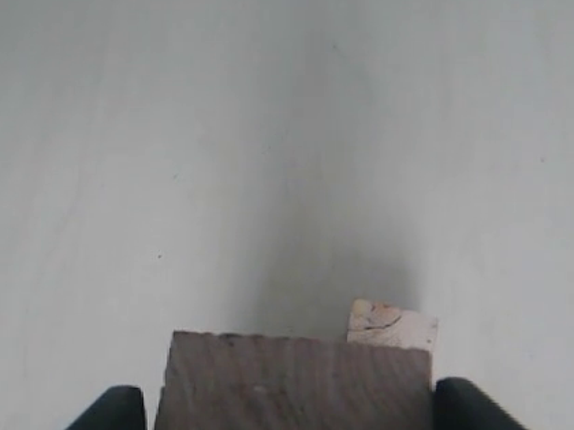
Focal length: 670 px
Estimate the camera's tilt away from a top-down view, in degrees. 36°
